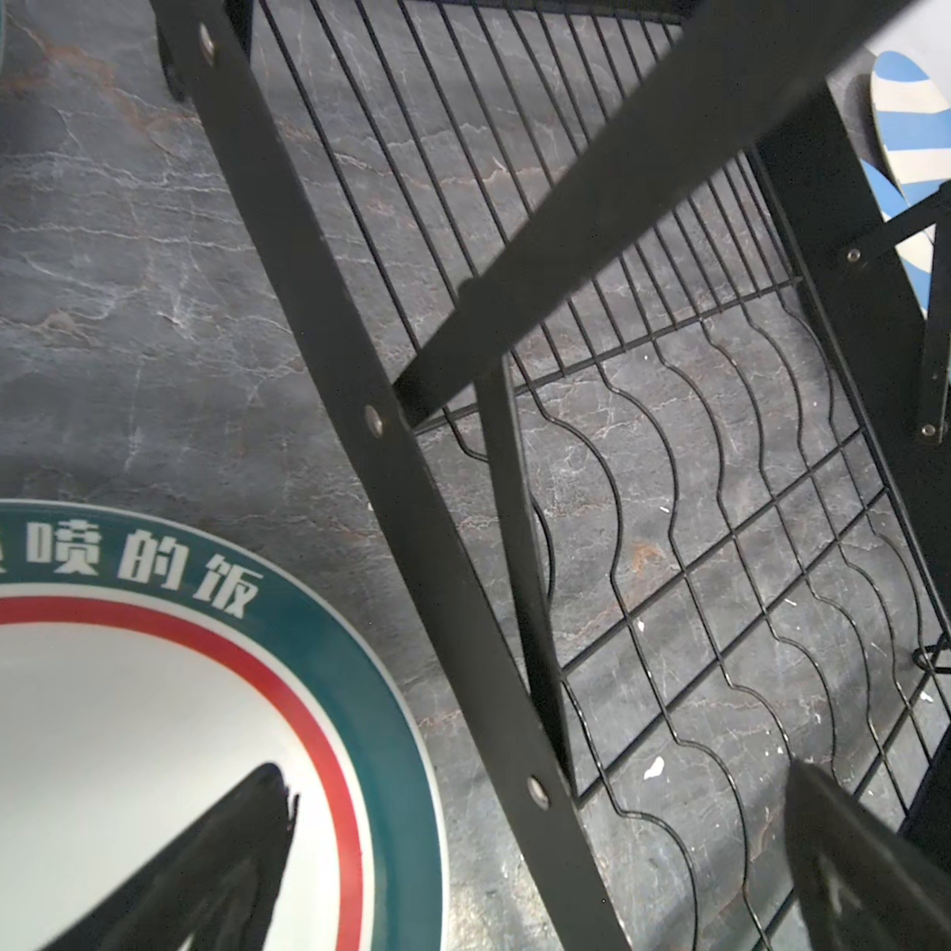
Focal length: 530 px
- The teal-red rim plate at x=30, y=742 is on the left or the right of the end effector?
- left
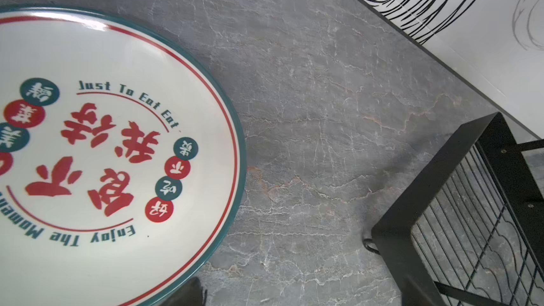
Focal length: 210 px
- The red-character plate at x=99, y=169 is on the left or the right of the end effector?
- left
